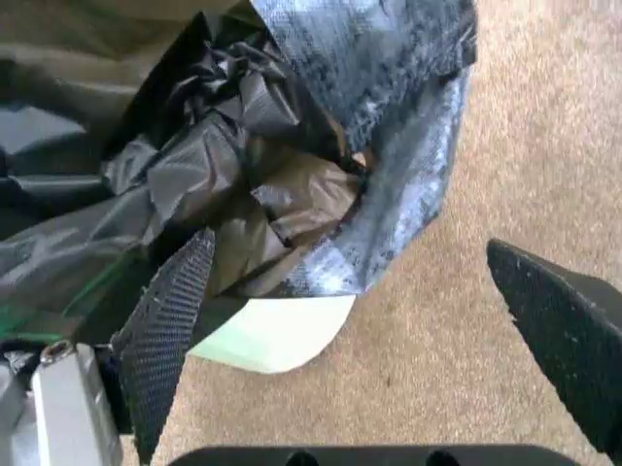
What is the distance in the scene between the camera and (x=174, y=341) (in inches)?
3.37

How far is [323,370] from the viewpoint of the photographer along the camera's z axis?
35.5 centimetres

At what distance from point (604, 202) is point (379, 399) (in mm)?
276

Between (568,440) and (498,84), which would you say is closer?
(568,440)

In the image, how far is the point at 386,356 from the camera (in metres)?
0.338

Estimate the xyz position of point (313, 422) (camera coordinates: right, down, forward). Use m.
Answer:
(0.007, 0.155, 0.342)

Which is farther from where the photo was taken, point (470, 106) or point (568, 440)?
point (470, 106)

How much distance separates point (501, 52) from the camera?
0.401m

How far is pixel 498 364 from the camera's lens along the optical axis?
0.304 m

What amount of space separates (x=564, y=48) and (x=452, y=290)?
271 mm

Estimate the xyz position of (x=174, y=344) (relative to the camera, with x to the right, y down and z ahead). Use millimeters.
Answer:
(-36, 23, 86)

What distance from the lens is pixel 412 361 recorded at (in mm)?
328

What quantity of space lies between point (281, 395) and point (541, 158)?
35.6 cm

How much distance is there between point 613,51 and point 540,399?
1.034 ft

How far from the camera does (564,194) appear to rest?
1.079 feet

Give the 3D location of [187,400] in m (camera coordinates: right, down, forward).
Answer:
(-0.152, 0.158, 0.395)

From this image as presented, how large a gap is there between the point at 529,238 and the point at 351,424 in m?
0.238

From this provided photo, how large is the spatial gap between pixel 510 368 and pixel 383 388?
4.84 inches

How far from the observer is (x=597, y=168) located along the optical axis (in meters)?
0.327

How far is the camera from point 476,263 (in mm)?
335
